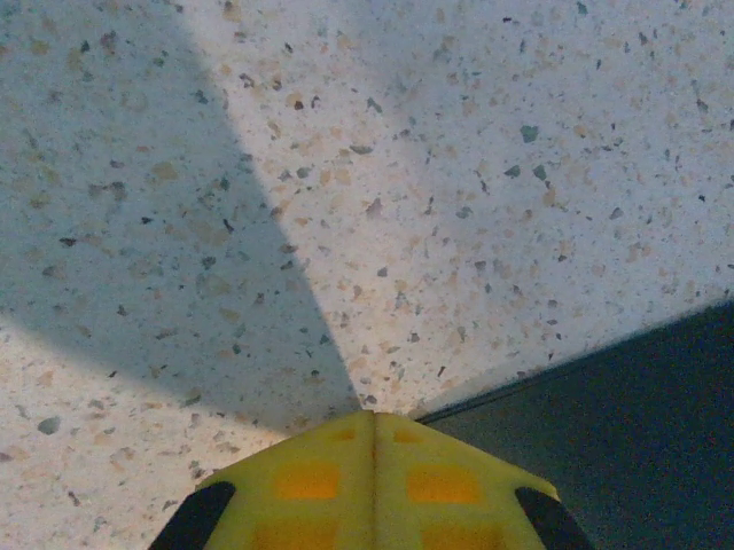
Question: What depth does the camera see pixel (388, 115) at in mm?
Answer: approximately 88 mm

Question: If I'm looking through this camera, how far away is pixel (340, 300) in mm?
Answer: approximately 90 mm

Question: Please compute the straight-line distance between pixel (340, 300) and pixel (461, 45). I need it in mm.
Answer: approximately 57 mm

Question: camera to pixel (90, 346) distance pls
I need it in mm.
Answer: approximately 79 mm

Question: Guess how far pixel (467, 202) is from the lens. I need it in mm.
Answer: approximately 94 mm

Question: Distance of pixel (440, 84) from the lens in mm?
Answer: approximately 90 mm

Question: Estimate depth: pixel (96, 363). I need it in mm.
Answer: approximately 80 mm

